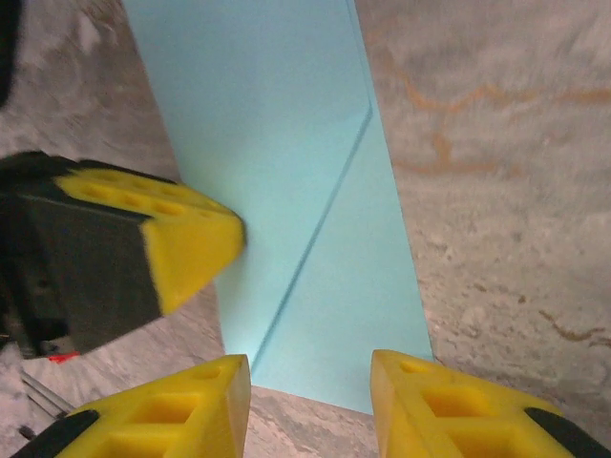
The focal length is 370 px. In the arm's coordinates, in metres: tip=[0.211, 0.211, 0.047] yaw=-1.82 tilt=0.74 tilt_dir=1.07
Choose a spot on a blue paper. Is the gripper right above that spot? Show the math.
Blue paper: at (262, 85)
Where the gripper would land: (380, 319)
Error right in the picture ≈ -0.045 m
Error up in the picture ≈ 0.072 m
Picture right, in the arm's axes = (cos(yaw), sin(yaw)) = (cos(-1.82), sin(-1.82)) = (-0.247, -0.969)
Picture up, in the arm's axes = (-sin(yaw), cos(yaw)) = (0.969, -0.247)
Move = error right × picture right + error up × picture up = -0.045 × (-0.247, -0.969) + 0.072 × (0.969, -0.247) = (0.081, 0.026) m
Target = tip + move = (0.211, 0.211) + (0.081, 0.026) = (0.292, 0.237) m
Length of the move = √(0.081² + 0.026²) = 0.085 m
Lined up (within 0.02 m)? 0.085 ≥ 0.02, so no
